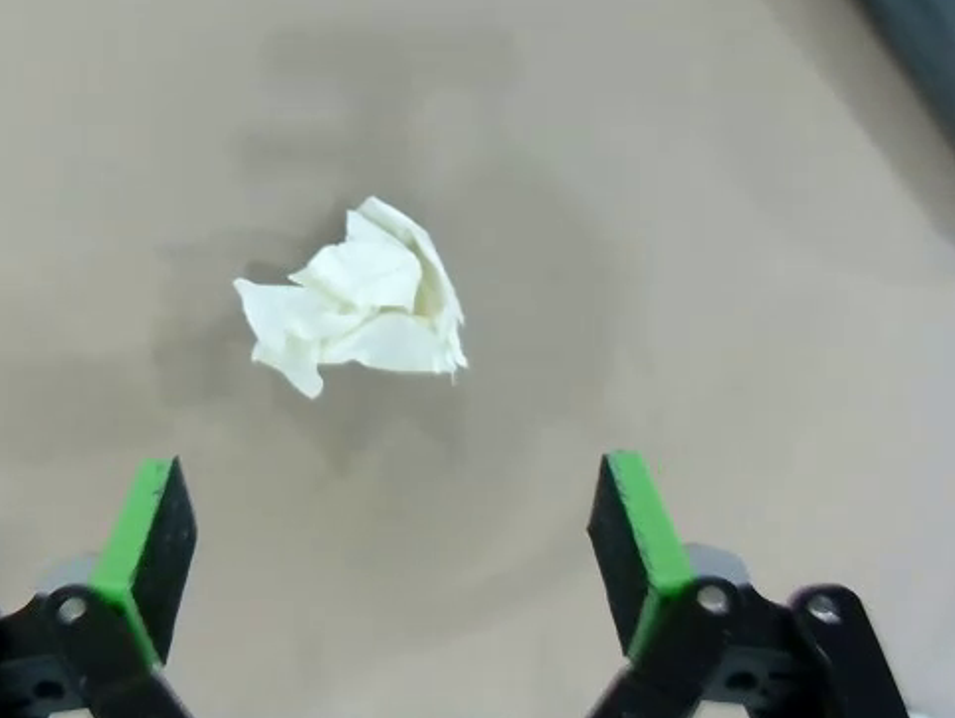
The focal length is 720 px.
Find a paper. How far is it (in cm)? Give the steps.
Location: (371, 302)
Edges: (250, 325), (446, 276)
Span in pixels = √((446 − 250)² + (325 − 276)²) = 202 px
Physical span ≈ 5.9 cm
Depth = focal length × physical span / span in pixels = 720 × 5.9 / 202 = 21.0 cm
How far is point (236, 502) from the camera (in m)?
0.246
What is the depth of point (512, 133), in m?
0.234
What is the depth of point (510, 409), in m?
0.247
